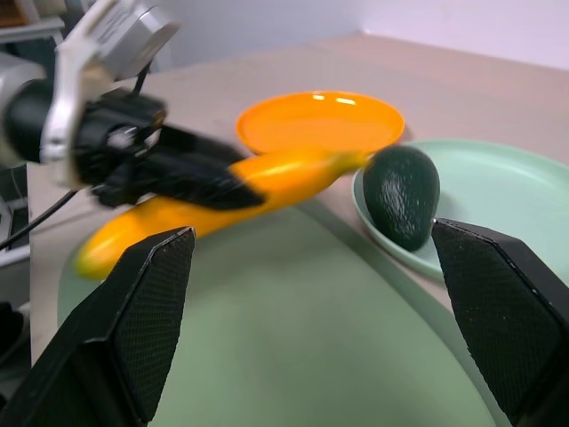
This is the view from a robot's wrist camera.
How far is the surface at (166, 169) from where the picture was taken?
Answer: 17.5 centimeters
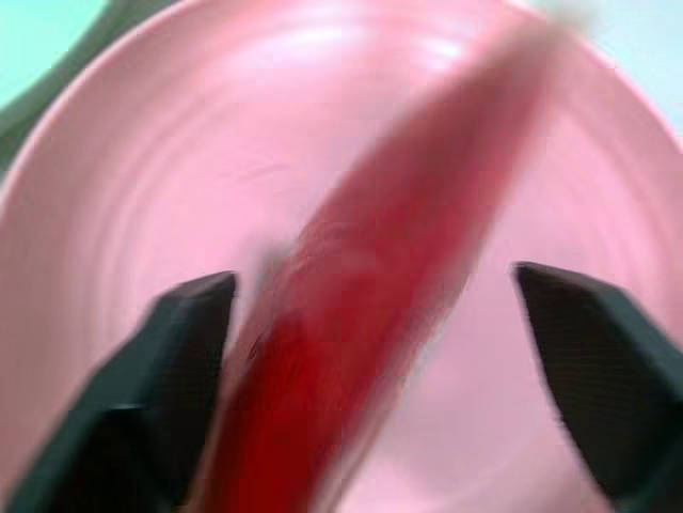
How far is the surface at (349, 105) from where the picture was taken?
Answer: 14.9 centimeters
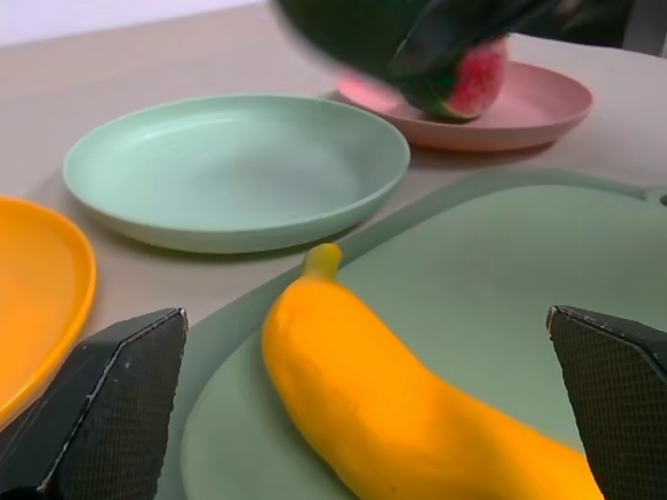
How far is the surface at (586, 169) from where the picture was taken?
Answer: 34.4 centimeters
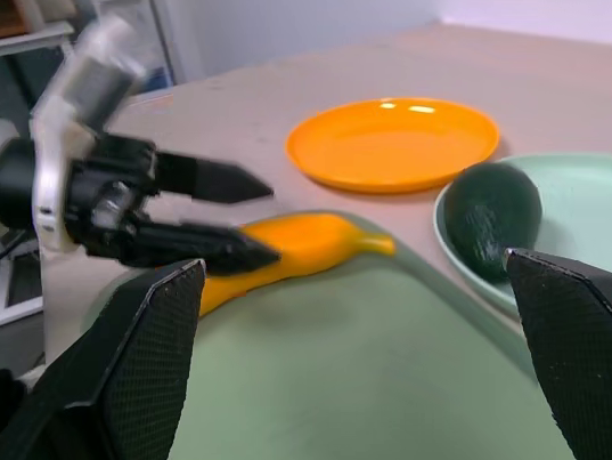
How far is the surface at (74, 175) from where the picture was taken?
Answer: 22.9 centimeters
